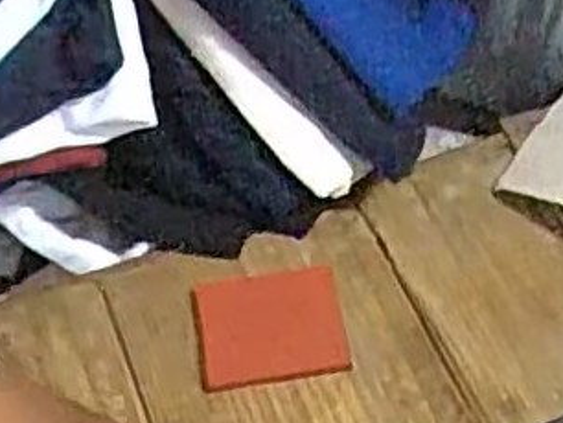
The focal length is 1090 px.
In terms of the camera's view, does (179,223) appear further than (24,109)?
Yes

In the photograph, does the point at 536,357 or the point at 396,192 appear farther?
the point at 396,192

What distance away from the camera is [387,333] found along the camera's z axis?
0.697 m

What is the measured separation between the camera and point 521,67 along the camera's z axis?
848mm

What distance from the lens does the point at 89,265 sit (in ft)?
2.550

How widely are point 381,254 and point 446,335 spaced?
0.243ft

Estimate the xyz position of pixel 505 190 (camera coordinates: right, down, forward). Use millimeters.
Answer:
(155, -14, 761)

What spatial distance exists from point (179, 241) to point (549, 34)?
0.318 m

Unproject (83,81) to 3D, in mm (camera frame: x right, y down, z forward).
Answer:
(-126, -82, 696)

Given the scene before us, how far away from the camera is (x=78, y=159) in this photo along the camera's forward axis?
73.5 centimetres

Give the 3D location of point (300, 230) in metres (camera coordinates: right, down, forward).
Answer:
(0.013, 0.014, 0.761)

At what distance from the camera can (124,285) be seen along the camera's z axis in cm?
73.2

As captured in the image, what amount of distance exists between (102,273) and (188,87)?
14.1cm

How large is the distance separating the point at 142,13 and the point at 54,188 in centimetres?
13.7

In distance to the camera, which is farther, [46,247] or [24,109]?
[46,247]

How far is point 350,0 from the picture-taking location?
0.819 metres

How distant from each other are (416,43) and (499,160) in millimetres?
114

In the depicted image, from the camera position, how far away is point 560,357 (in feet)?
2.237

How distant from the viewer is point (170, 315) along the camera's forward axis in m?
0.713

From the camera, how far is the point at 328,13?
2.673ft

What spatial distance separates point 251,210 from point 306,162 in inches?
2.40
